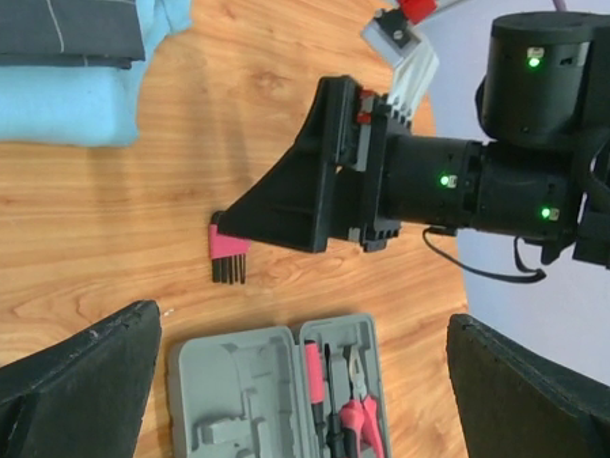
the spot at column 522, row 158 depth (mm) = 304
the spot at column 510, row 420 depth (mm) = 100
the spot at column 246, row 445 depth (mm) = 419
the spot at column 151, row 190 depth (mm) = 408
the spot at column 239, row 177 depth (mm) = 482
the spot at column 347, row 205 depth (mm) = 346
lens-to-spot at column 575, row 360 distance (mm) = 767
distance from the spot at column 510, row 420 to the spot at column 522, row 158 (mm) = 234
